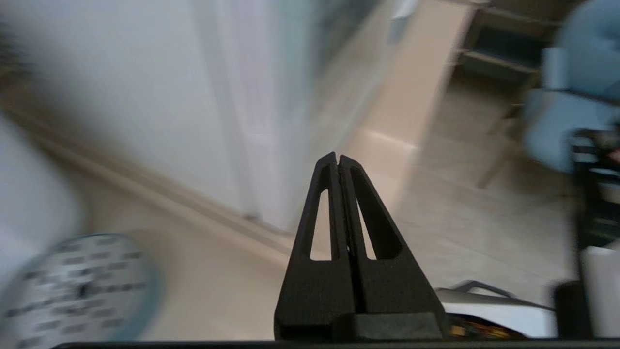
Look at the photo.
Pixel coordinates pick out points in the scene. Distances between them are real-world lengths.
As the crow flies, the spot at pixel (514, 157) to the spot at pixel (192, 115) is 1.961 m.
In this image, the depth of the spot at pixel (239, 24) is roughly 0.194 m.
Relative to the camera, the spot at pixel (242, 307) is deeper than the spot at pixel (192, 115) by 0.058 m.
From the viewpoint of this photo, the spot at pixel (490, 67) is 1.956 m away.
